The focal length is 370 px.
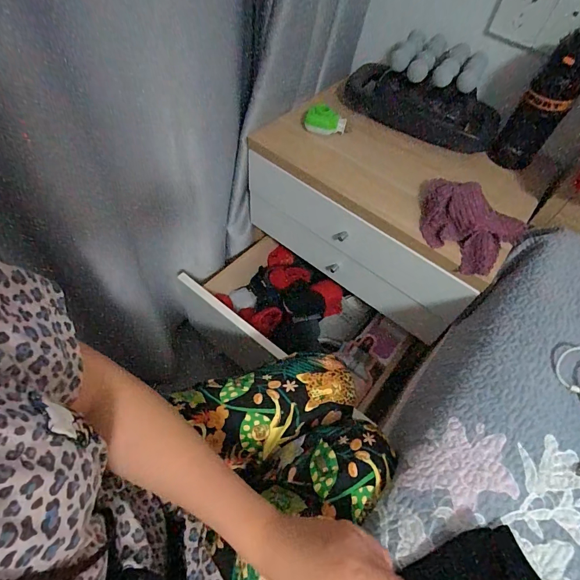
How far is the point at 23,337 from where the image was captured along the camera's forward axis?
0.816ft

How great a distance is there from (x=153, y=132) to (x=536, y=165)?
546mm

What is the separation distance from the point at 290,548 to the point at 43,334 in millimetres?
247

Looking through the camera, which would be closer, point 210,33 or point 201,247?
point 210,33

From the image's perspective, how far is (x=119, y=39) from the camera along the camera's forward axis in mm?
307

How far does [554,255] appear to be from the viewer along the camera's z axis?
46.2cm

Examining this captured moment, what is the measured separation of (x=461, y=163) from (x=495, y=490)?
461 millimetres

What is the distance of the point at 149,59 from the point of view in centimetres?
32.6

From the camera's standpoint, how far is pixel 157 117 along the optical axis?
0.434 meters

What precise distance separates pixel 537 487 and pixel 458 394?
0.349 ft

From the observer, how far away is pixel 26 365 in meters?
0.249

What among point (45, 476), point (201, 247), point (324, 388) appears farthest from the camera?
point (201, 247)

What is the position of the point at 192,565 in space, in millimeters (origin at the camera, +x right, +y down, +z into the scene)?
(-93, 264, 354)

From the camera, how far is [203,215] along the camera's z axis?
647mm

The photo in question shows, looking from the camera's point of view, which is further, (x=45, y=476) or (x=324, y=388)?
(x=324, y=388)

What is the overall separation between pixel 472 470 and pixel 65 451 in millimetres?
344

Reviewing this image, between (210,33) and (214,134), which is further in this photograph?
(214,134)

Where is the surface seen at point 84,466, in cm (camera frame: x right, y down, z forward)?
(-12.4, 10.6, 22.5)

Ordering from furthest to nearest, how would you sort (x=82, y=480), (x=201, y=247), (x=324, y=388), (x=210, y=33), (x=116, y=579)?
(x=201, y=247)
(x=324, y=388)
(x=116, y=579)
(x=210, y=33)
(x=82, y=480)

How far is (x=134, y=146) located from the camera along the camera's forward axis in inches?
19.58

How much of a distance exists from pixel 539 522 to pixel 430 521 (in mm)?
102

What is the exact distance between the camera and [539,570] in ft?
1.017

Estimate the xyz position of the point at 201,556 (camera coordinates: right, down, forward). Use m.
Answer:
(-0.087, 0.264, 0.365)
